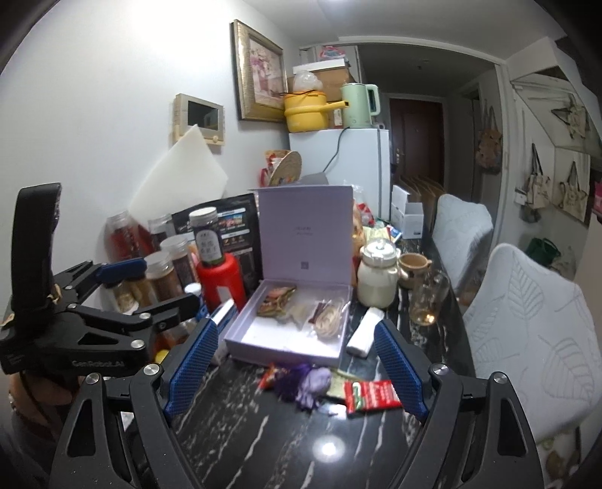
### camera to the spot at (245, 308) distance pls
50 cm.

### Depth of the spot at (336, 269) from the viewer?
53 cm.

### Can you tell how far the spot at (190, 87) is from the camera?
53 cm.

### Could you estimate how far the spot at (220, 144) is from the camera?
70 cm.

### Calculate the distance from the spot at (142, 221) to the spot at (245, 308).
32 cm.

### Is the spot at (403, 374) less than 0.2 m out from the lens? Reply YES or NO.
YES.

